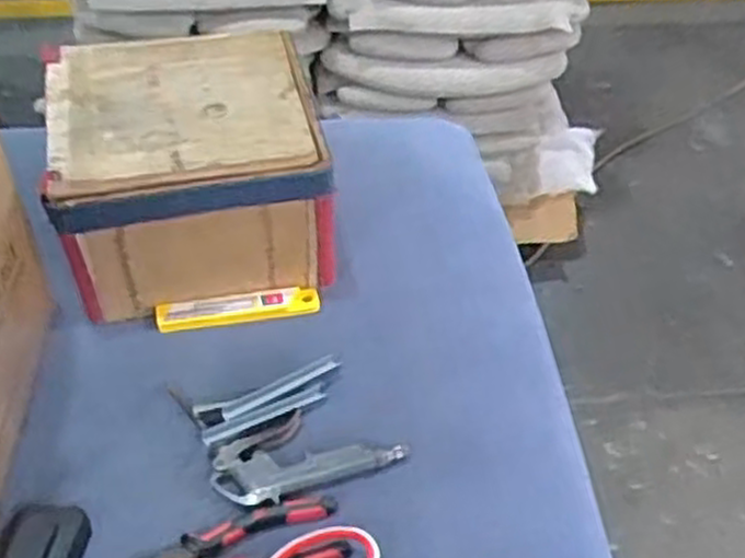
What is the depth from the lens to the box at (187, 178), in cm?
74.1
